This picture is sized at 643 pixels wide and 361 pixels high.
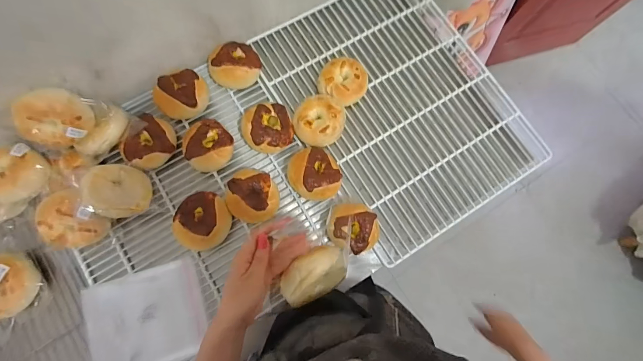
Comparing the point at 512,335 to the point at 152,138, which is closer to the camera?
the point at 512,335

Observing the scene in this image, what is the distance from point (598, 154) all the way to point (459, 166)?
1377 millimetres

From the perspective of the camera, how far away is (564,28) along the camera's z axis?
60.76 inches

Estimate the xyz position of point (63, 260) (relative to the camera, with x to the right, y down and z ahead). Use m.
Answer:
(-0.483, 0.150, 0.592)

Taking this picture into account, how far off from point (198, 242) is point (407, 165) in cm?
46.4

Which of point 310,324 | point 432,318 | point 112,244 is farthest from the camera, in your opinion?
point 432,318

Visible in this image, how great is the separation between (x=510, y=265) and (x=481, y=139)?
0.938 meters

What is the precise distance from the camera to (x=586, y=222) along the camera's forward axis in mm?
1455

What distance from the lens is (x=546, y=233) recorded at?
1.483 m

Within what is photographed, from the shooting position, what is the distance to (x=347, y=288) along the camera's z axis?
651 millimetres

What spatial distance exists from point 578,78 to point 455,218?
1.483 meters

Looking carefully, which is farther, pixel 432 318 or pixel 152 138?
pixel 432 318

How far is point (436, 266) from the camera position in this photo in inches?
55.23

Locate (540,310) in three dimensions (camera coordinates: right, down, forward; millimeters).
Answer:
(966, 574, 1418)

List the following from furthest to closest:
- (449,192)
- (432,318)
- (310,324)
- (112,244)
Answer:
(432,318), (449,192), (112,244), (310,324)

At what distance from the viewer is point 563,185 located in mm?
1497

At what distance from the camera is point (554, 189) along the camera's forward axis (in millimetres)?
1500

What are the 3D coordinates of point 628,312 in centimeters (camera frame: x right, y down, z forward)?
(127.7, 54.9, 134.5)

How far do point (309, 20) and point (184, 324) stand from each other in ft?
2.328

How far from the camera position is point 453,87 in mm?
761

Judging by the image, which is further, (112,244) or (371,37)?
(371,37)

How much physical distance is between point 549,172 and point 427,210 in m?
1.166

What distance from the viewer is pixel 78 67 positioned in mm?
531
